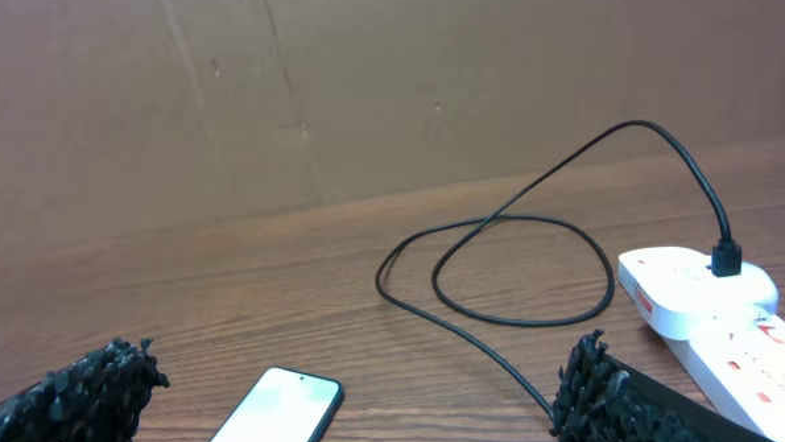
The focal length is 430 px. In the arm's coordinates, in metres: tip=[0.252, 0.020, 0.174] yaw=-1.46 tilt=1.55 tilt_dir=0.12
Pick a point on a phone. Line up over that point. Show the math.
Phone: pixel (281, 416)
Where the gripper would land: below the picture
Gap right in the picture ≈ -0.100 m
Gap up in the picture ≈ 0.144 m
Picture right, in the arm's axes = (cos(yaw), sin(yaw)) = (cos(-1.46), sin(-1.46)) = (0.111, -0.994)
Picture up, in the arm's axes = (-sin(yaw), cos(yaw)) = (0.994, 0.111)
Move = gap right × picture right + gap up × picture up = -0.100 × (0.111, -0.994) + 0.144 × (0.994, 0.111) = (0.132, 0.115) m
Target = tip + move = (0.252, 0.020) + (0.132, 0.115) = (0.384, 0.135) m
Length of the move = √(0.132² + 0.115²) = 0.175 m
Lined up to begin with (within 0.02 m)? 0.175 ≥ 0.02, so no
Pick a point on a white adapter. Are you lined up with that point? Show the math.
White adapter: pixel (710, 313)
Where the gripper would land: below the picture
Gap right in the picture ≈ 0.187 m
Gap up in the picture ≈ 0.135 m
Picture right, in the arm's axes = (cos(yaw), sin(yaw)) = (cos(-1.46), sin(-1.46)) = (0.111, -0.994)
Picture up, in the arm's axes = (-sin(yaw), cos(yaw)) = (0.994, 0.111)
Move = gap right × picture right + gap up × picture up = 0.187 × (0.111, -0.994) + 0.135 × (0.994, 0.111) = (0.155, -0.171) m
Target = tip + move = (0.252, 0.020) + (0.155, -0.171) = (0.407, -0.151) m
Length of the move = √(0.155² + (-0.171)²) = 0.231 m
Lined up (within 0.02 m)? 0.231 ≥ 0.02, so no
